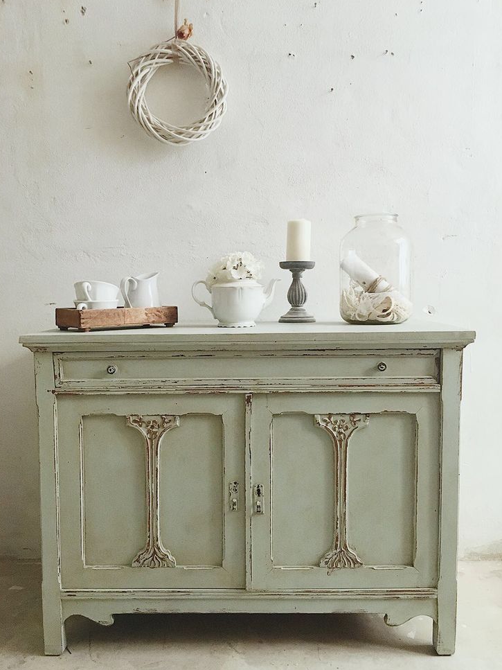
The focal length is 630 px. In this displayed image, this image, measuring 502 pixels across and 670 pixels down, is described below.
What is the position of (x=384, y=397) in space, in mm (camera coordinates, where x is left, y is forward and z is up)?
(-402, 1903, -188)

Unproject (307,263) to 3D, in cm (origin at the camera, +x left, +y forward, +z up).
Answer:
(-20, 227, 26)

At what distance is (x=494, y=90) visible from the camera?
2.45 metres

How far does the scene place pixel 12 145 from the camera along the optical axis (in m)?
2.46

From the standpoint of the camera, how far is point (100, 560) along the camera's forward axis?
1939mm

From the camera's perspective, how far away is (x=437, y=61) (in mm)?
2437

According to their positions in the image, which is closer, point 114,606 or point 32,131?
point 114,606

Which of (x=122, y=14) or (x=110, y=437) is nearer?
(x=110, y=437)

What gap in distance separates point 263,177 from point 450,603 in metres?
1.63

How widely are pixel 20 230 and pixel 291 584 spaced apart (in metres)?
1.66

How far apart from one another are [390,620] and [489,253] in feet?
4.69

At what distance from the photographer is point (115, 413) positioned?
1915mm

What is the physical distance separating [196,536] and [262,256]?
1.10 metres

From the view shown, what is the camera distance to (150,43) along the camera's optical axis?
7.94 ft

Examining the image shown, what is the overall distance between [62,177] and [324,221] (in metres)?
1.04

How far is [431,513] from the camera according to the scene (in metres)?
1.91

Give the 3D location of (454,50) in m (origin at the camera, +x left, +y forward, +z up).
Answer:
(-0.78, 2.44, 1.10)

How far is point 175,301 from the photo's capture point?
2.50m

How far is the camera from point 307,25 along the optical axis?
241cm

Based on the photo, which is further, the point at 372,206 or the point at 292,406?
the point at 372,206

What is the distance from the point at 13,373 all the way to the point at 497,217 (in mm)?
2038
